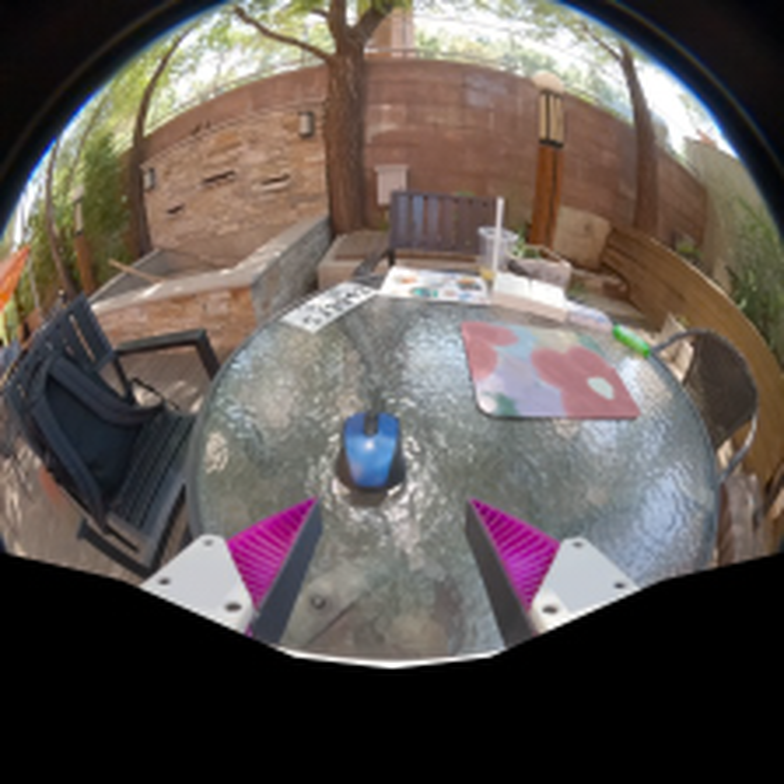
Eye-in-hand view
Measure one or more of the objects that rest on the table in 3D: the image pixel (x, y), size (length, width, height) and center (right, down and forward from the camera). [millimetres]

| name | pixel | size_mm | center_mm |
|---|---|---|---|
| blue computer mouse | [369, 460] | [70, 59, 35] | [-16, 56, 270] |

